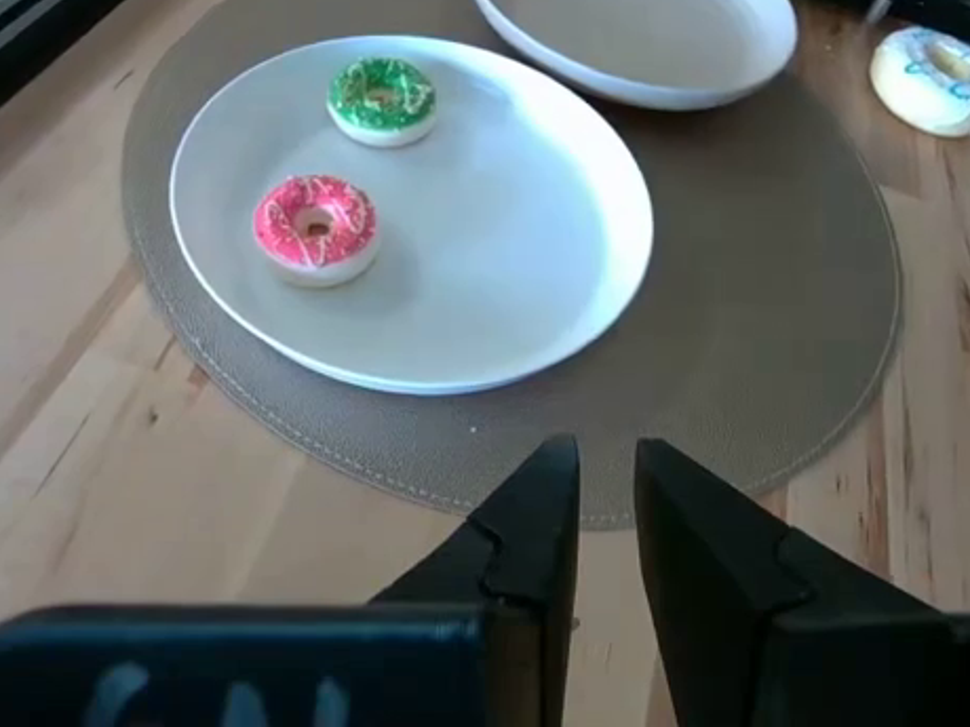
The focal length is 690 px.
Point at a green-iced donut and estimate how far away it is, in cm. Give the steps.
Location: (380, 97)
Edges: (330, 93), (433, 93)
Apparent size = 433 - 330 = 103 px
Real size: about 4.8 cm
Depth = focal length * real size / apparent size = 690 * 4.8 / 103 = 32.2 cm
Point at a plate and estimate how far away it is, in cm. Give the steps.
Location: (498, 283)
Edges: (173, 214), (650, 214)
Apparent size = 650 - 173 = 477 px
Real size: about 19.8 cm
Depth = focal length * real size / apparent size = 690 * 19.8 / 477 = 28.6 cm
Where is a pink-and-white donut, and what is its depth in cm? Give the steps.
Location: (315, 230)
Edges: (255, 238), (376, 223)
Apparent size = sqrt((376 - 255)^2 + (238 - 223)^2) = 122 px
Real size: about 4.7 cm
Depth = focal length * real size / apparent size = 690 * 4.7 / 122 = 26.6 cm
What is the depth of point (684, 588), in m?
0.082
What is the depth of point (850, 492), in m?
0.288
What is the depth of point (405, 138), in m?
0.323
